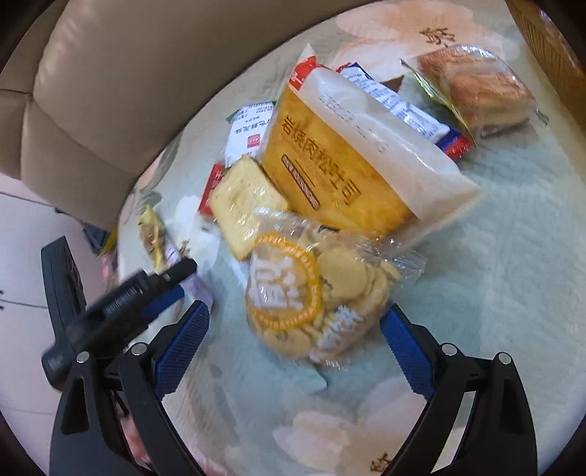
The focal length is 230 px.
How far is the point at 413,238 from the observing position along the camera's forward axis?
0.316 ft

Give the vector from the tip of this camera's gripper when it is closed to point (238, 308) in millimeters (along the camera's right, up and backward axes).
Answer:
(-50, -24, -65)

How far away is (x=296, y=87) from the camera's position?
10.8 cm

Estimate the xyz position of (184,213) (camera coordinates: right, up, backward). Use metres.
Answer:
(-0.135, 0.035, -0.258)

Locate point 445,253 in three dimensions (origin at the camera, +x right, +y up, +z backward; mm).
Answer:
(93, -7, -116)

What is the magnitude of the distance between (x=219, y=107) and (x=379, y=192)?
9.72 inches

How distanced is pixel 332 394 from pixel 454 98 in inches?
8.74

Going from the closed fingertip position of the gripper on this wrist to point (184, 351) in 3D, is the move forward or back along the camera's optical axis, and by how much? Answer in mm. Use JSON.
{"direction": "back", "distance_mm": 49}

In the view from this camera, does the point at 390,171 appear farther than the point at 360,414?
No

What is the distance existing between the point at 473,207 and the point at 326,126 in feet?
0.339

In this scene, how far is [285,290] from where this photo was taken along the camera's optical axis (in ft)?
0.355

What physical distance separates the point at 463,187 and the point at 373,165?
4.2 cm

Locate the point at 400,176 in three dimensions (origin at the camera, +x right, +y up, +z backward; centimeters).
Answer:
(4.5, 2.7, -8.5)

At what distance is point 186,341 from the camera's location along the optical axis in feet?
0.274

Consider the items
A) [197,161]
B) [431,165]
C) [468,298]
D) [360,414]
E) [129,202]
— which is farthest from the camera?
[129,202]

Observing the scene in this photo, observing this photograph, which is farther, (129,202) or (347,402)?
(129,202)

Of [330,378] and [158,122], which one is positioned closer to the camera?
[330,378]

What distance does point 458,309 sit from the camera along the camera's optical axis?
107mm

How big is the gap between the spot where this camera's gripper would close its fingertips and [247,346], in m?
0.091

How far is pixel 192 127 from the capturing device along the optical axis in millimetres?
269

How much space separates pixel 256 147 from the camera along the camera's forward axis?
7.28 inches

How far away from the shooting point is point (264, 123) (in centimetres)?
18.2

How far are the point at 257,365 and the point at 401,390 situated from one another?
0.400 feet

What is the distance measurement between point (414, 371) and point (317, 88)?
0.140 meters

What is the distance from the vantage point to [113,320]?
112mm

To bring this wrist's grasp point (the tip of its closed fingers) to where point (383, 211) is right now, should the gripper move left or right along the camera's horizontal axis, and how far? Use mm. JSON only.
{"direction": "right", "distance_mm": 40}

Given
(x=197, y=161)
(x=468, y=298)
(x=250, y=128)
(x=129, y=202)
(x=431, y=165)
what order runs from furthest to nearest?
(x=129, y=202) → (x=197, y=161) → (x=250, y=128) → (x=468, y=298) → (x=431, y=165)
